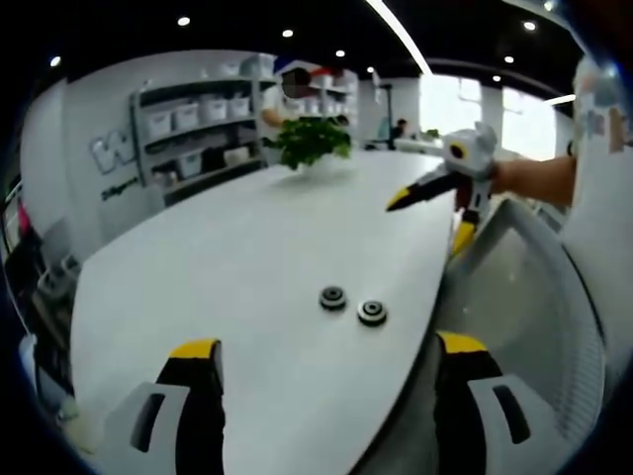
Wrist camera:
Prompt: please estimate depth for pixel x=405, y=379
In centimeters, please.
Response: Approximately 20.1 cm.

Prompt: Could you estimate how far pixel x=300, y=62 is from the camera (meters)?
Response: About 2.655 m.

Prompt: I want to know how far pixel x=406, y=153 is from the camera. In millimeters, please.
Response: About 1579 mm from the camera.

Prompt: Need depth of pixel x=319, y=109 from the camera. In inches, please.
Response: Approximately 120.4 in.

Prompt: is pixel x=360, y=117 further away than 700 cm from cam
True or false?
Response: false

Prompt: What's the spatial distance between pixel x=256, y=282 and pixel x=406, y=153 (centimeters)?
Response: The distance is about 168.6 cm.

